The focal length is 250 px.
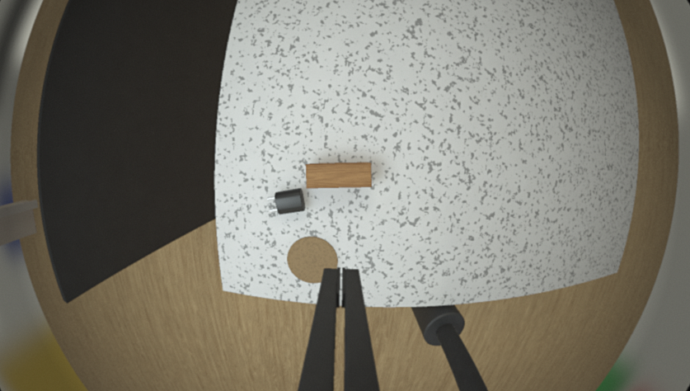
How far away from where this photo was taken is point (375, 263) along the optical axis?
404mm

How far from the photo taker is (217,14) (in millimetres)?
659

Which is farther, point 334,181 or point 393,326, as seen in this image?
point 393,326

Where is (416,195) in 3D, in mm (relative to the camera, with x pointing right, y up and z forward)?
(116, -1, 386)

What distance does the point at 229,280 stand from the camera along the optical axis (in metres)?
0.411

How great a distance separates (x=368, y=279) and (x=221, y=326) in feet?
3.870

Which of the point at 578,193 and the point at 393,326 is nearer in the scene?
the point at 578,193

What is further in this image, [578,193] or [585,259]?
[585,259]

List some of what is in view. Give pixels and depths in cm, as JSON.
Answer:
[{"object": "plug", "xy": [288, 201], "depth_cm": 36.1}, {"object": "coaster", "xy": [311, 258], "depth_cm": 39.8}, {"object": "block", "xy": [339, 175], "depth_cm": 33.1}]

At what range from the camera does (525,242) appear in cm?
40.2

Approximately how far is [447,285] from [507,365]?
5.451ft

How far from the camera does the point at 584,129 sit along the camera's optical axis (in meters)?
0.362

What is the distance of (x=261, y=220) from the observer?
392 millimetres

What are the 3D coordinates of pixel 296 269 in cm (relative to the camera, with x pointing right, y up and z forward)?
(-8.3, -12.6, 40.1)

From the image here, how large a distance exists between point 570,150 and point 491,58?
274 mm

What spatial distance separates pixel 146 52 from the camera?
397 mm

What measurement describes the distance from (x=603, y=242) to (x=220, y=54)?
4.772ft

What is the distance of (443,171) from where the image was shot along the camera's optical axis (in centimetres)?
38.0
